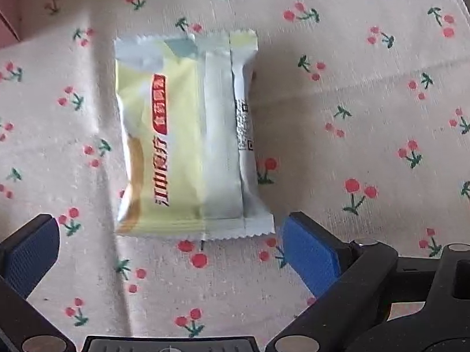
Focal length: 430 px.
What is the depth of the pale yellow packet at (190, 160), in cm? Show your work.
Actual size: about 8.6 cm
Endpoints: (183, 35), (195, 236)
Apparent size = sqrt((195 - 183)^2 + (236 - 35)^2) = 201 px
Distance = focal length * actual size / apparent size = 430 * 8.6 / 201 = 18.4 cm
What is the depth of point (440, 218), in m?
0.154
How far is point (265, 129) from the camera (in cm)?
18.1
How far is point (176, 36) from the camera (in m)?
0.189
